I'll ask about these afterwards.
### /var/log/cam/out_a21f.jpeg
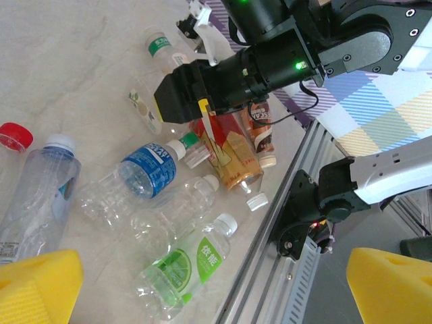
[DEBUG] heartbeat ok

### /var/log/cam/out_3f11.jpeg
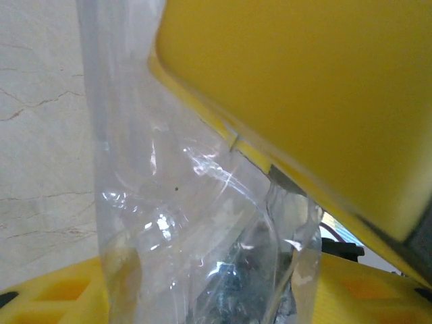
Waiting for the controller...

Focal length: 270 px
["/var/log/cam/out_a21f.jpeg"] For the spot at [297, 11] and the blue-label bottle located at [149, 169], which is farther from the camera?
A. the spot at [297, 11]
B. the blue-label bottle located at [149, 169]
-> B
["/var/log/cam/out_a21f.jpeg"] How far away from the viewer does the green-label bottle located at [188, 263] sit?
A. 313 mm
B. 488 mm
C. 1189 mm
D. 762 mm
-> A
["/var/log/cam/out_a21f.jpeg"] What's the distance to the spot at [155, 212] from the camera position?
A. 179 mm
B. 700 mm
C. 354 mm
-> C
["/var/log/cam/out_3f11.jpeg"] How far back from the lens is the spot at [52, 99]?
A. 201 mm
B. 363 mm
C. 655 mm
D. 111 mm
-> A
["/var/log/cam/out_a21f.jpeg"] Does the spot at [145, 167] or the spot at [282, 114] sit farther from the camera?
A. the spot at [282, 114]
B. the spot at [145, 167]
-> A
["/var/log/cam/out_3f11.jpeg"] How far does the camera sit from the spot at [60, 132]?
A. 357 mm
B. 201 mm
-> B
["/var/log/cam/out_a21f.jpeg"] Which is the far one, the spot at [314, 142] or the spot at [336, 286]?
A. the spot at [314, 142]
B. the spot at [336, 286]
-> A
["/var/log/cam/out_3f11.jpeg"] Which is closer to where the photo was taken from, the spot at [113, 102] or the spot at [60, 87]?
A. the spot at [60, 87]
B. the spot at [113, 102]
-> A
